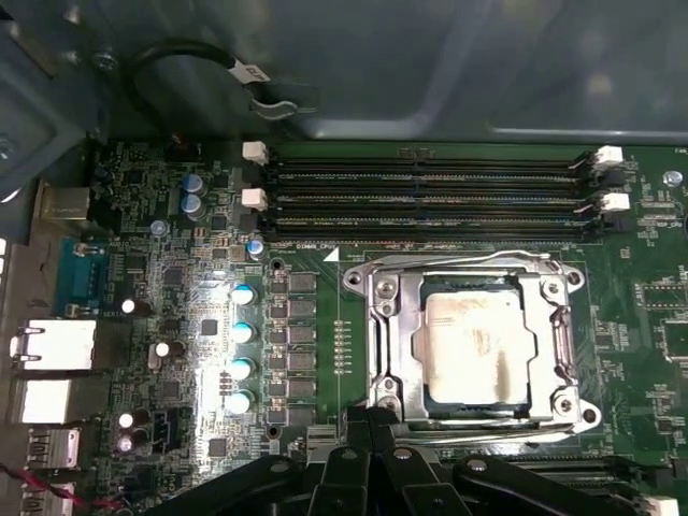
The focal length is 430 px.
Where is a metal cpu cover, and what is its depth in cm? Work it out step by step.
Position in the image: (471, 343)
Edge pixels: (368, 353), (572, 344)
Apparent size = √((572 − 368)² + (353 − 344)²) = 204 px
Physical size ≈ 8.3 cm
Distance = focal length × physical size / apparent size = 430 × 8.3 / 204 = 17.5 cm
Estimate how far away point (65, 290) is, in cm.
16.4
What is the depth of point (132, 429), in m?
0.155
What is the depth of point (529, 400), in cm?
16.5
